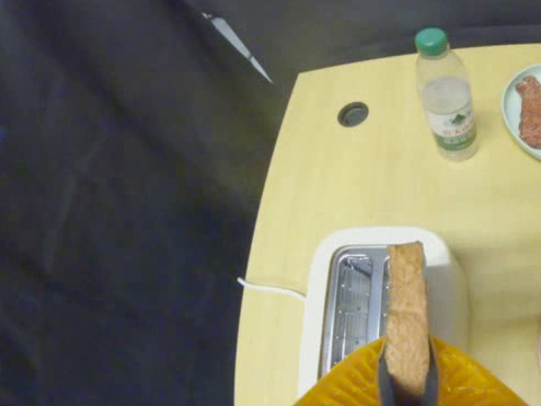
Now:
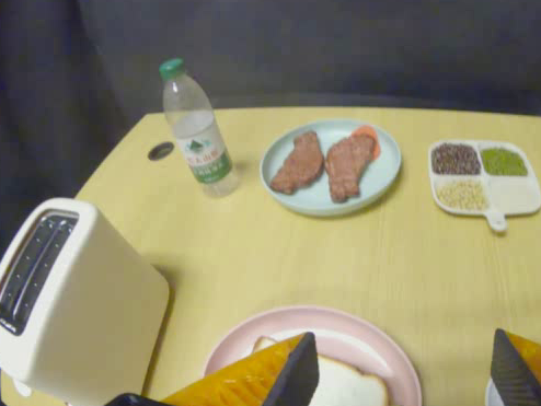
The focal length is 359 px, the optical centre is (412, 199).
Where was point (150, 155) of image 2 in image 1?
[341, 121]
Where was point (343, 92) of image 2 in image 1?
[523, 27]
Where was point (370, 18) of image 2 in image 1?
out of view
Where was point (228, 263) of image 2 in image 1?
[513, 229]
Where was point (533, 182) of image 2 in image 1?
out of view
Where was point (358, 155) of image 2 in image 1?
out of view
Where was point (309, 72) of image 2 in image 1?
[485, 10]
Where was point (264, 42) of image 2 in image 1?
out of view
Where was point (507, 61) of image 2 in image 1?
out of view
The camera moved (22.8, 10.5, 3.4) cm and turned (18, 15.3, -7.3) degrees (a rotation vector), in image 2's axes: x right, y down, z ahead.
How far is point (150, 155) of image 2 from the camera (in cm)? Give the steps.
In image 1: (341, 121)
Lens distortion: too large to triangulate
Estimated depth ≈ 56.2 cm
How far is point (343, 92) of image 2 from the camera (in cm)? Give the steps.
In image 1: (523, 27)
Lens distortion: too large to triangulate
Estimated depth ≈ 75.0 cm
